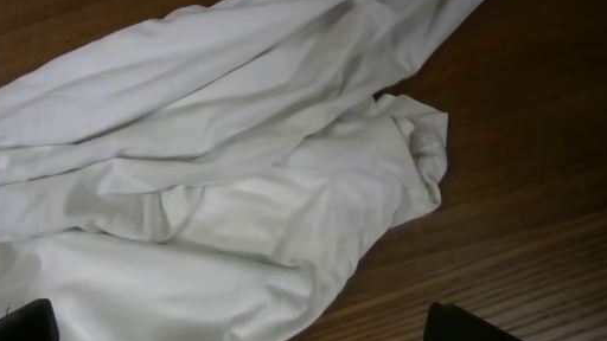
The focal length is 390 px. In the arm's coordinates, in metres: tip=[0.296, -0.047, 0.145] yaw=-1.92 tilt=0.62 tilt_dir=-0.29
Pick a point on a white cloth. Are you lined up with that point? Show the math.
White cloth: at (166, 187)
Where the gripper would land if it went straight down: (260, 277)
Error right in the image: about -0.064 m
Error up in the image: about 0.059 m
Image right, in the arm's axes = (cos(yaw), sin(yaw)) = (cos(-1.92), sin(-1.92)) = (-0.342, -0.940)
Image up, in the arm's axes = (-sin(yaw), cos(yaw)) = (0.940, -0.342)
Move = error right * image right + error up * image up = -0.064 * (-0.342, -0.940) + 0.059 * (0.940, -0.342) = (0.077, 0.040) m
Goal = tip + move = (0.296, -0.047) + (0.077, 0.040) = (0.373, -0.007) m
Distance to move = sqrt(0.077^2 + 0.040^2) = 0.087 m
Lined up (within 0.02 m)? 0.087 >= 0.02, so no
